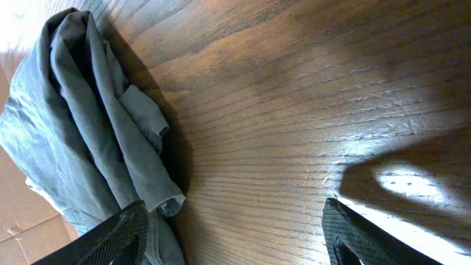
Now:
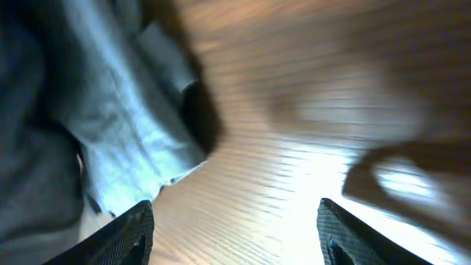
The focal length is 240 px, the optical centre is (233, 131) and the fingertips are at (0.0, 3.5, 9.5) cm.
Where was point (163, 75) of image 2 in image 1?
[143, 124]
